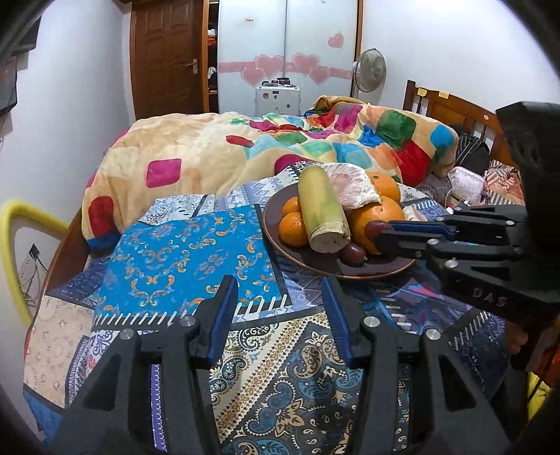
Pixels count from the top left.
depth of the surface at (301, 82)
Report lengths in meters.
I'd say 1.750 meters.
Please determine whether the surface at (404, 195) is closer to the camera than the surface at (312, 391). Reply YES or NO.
NO
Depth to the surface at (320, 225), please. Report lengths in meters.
0.162 meters from the camera.
